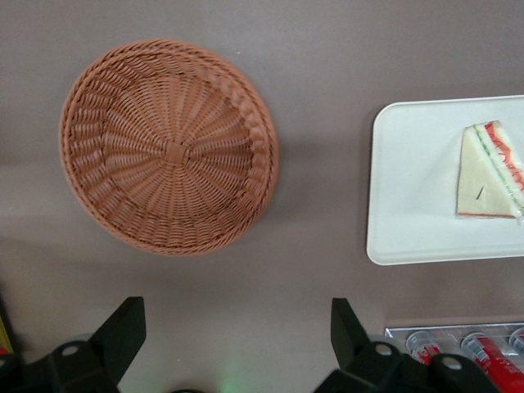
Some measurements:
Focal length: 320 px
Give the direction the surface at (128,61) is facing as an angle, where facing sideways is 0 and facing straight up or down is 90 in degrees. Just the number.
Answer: 29
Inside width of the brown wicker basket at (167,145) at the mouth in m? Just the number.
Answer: 0.274
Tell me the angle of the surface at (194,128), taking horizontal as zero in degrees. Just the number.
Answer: 3
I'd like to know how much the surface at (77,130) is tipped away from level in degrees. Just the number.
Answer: 58
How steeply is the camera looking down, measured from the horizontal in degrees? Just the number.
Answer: 71
